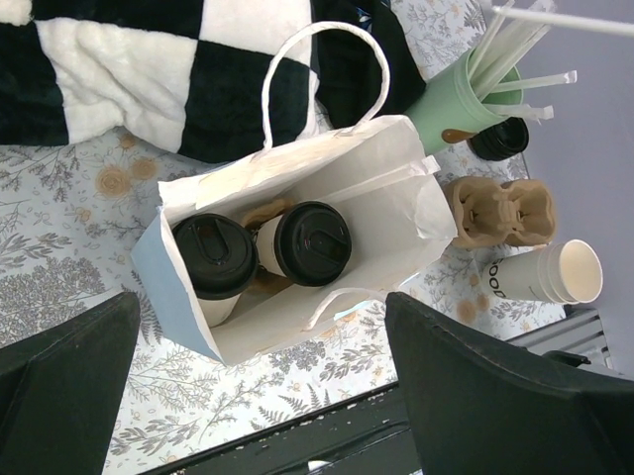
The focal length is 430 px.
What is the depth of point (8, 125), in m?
0.41
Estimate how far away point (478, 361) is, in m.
0.08
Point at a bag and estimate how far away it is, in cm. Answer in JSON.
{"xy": [360, 168], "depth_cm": 40.6}
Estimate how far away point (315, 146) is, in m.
0.33
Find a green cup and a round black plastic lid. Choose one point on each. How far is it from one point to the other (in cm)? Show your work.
Green cup: pixel (448, 114), depth ≈ 59.3 cm
Round black plastic lid: pixel (313, 246), depth ≈ 43.5 cm
Offset across the image ≈ 27.5 cm
Depth offset = 59.3 - 43.5 = 15.8 cm
Straight-line distance = sqrt(offset across the image^2 + depth offset^2) = sqrt(27.5^2 + 15.8^2) = 31.7 cm
